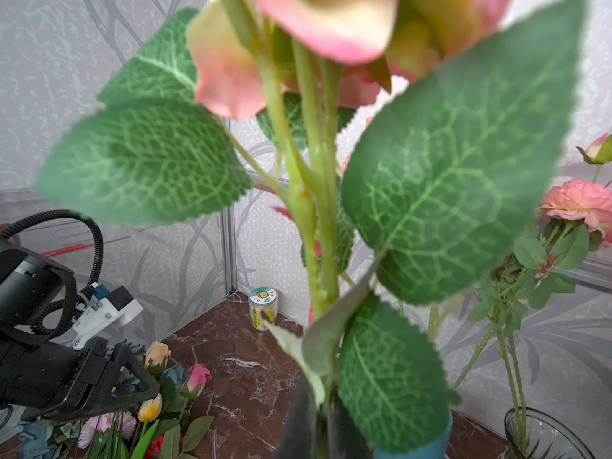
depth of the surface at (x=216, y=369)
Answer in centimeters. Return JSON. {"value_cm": 64.0}
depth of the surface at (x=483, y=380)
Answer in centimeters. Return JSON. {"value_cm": 54.3}
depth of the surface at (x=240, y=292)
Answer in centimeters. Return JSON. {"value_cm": 90.7}
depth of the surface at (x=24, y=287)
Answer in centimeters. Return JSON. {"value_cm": 26.8}
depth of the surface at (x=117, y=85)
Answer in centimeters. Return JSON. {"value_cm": 7.3}
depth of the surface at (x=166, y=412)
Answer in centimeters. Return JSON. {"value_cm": 50.6}
